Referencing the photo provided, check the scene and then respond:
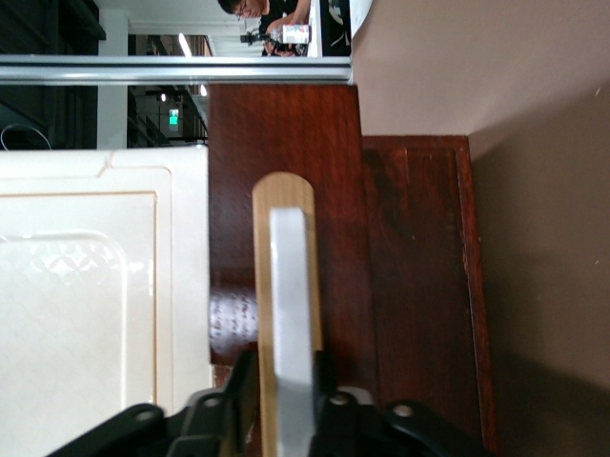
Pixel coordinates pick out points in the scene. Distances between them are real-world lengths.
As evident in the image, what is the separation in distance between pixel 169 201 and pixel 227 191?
11.5 centimetres

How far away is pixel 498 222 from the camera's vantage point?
253 mm

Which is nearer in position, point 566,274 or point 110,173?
point 566,274

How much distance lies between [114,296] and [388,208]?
0.21 meters

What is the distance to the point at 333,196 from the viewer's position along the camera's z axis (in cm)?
18.2

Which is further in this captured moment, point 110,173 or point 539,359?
point 110,173

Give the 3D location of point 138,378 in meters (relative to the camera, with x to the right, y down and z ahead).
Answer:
(-0.120, 0.103, 0.262)

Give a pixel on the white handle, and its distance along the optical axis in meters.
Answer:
[291, 304], 0.145 meters

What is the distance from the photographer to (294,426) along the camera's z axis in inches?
5.32

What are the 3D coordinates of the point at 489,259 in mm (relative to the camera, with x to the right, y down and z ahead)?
(132, 19, 268)

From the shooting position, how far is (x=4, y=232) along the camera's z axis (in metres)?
0.26

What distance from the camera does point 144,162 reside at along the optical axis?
277mm

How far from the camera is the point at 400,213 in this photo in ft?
0.93

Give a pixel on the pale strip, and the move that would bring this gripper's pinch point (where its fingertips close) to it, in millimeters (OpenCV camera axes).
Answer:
(265, 287), offset (-6, -29, -4)

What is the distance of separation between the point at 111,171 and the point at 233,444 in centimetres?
23.3

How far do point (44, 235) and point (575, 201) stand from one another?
0.34 metres

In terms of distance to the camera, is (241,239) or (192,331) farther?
(192,331)

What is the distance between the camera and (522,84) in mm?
221

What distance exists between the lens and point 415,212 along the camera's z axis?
28.3cm
